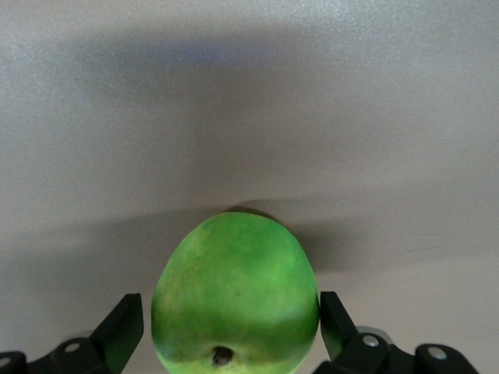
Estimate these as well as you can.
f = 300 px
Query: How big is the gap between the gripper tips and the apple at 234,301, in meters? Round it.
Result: 0.05 meters.
